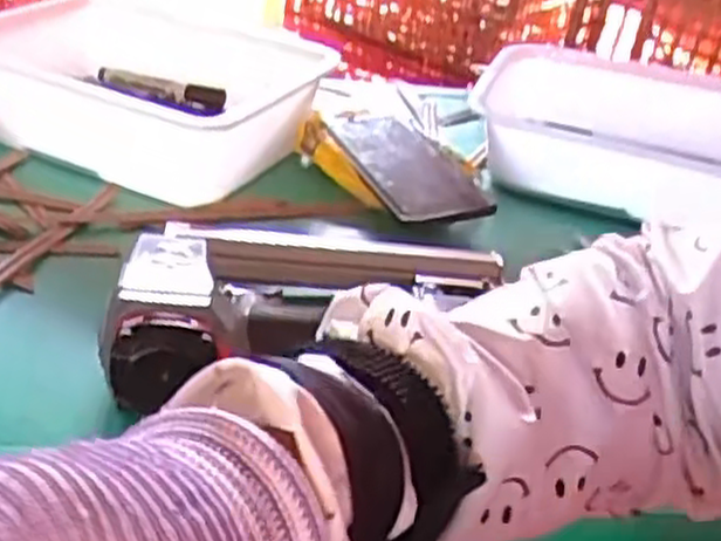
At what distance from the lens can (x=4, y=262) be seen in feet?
1.83

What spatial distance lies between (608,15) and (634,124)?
1086 millimetres

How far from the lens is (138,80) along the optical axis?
82.3 cm

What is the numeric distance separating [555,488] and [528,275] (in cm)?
7.3

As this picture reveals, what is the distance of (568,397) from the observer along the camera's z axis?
0.27 meters

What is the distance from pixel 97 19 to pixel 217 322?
435 millimetres

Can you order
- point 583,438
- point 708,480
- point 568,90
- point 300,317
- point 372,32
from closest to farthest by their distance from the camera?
point 583,438, point 708,480, point 300,317, point 568,90, point 372,32

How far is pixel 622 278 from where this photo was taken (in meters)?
0.30

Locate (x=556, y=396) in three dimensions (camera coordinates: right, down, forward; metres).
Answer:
(0.055, 0.036, 0.265)

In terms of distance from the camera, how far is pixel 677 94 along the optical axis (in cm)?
82.3

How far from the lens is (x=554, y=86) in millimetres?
824

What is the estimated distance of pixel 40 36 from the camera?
798mm

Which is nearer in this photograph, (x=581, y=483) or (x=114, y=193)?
(x=581, y=483)

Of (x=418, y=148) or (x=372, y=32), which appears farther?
(x=372, y=32)

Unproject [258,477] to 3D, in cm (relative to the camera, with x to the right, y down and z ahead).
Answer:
(-2.2, 4.3, 19.0)

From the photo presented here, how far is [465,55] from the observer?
233.7 centimetres

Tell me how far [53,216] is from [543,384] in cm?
45.2

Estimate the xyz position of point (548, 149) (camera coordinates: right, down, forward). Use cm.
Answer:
(14.4, -9.3, 72.3)

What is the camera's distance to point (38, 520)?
14.0cm

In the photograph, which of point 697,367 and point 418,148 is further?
point 418,148

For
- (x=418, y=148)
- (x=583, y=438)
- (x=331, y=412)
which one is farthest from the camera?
(x=418, y=148)

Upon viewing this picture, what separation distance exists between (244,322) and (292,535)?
0.28 metres

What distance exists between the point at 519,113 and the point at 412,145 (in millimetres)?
141
